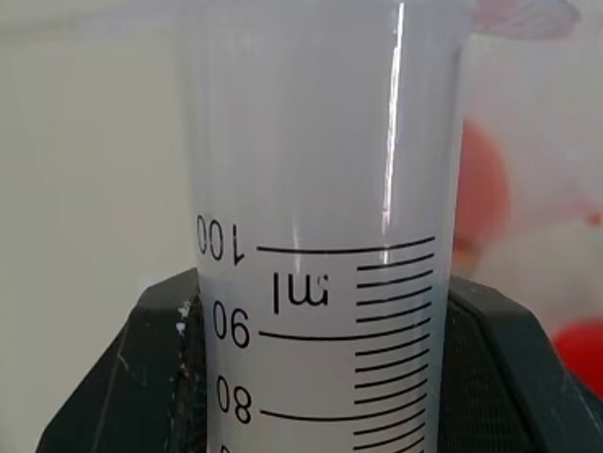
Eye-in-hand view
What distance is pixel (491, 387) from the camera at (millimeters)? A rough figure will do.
71 millimetres
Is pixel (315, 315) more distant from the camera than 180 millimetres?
No
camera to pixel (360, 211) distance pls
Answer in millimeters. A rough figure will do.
75 millimetres
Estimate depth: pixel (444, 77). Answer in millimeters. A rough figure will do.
77 millimetres
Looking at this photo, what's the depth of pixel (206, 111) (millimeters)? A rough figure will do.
77 millimetres
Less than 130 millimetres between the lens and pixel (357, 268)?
Yes
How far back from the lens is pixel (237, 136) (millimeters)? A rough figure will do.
75 millimetres
